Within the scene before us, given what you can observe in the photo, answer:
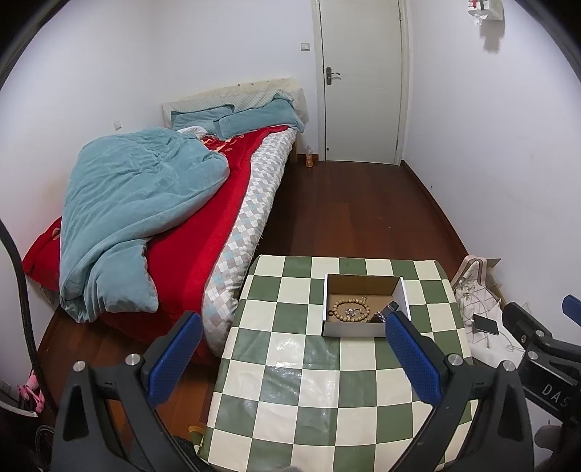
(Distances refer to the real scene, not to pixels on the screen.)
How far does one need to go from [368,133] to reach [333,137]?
385 millimetres

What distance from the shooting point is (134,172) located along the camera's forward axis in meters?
0.748

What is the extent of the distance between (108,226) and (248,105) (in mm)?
1946

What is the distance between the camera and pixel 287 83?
175.1 cm

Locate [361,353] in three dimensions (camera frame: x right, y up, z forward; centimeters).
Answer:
(14.7, -22.5, 41.9)

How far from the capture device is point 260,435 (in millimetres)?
298

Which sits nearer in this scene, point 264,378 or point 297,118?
point 264,378

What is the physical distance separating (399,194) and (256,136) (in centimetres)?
129.7

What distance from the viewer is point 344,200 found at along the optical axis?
171.0cm

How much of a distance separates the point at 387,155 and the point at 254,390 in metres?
2.520

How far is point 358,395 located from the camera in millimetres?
350

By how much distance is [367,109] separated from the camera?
1.870 m

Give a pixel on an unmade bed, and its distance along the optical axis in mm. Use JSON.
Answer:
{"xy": [152, 218], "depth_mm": 604}

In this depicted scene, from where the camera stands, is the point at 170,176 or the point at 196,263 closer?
the point at 196,263

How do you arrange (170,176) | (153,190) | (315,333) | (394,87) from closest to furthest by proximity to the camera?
(315,333) → (153,190) → (170,176) → (394,87)

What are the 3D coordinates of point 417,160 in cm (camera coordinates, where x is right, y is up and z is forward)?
(122.0, 84.3, 180.9)

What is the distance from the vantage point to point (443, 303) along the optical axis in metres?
0.479

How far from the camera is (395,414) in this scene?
1.000ft
